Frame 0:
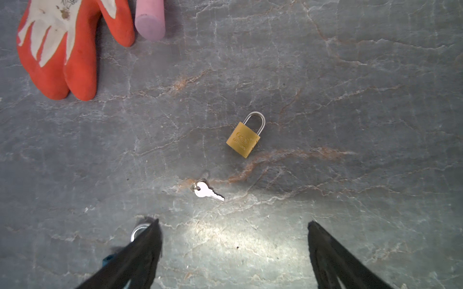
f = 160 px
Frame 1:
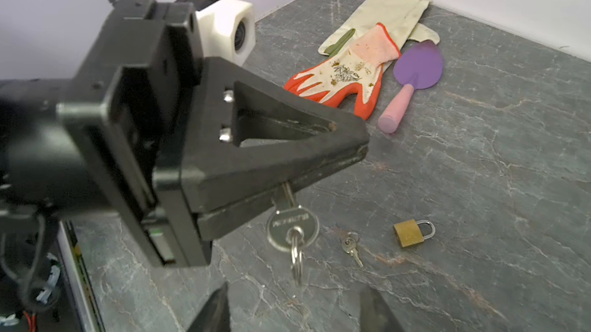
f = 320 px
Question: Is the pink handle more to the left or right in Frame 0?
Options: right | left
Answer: left

